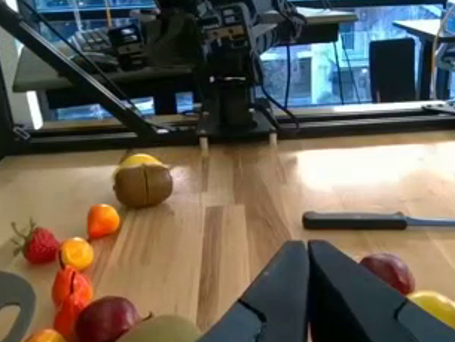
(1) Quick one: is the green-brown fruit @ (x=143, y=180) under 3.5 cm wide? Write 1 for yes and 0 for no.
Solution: 0
